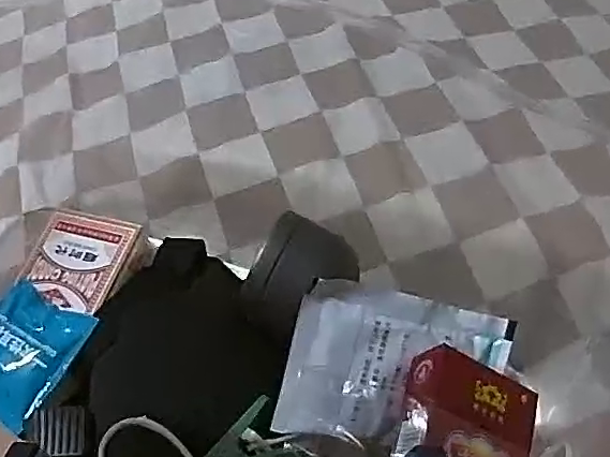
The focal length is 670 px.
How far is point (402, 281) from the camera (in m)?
0.327
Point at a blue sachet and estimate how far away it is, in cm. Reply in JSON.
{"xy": [20, 349], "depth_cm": 31.0}
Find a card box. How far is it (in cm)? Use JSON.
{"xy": [85, 252], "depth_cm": 35.0}
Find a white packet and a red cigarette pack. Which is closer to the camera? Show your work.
White packet: at (374, 354), depth ≈ 26.4 cm
Red cigarette pack: at (471, 429), depth ≈ 23.5 cm
Depths: 23.5 < 26.4
Answer: red cigarette pack
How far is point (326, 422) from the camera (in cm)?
26.1
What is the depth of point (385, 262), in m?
0.335
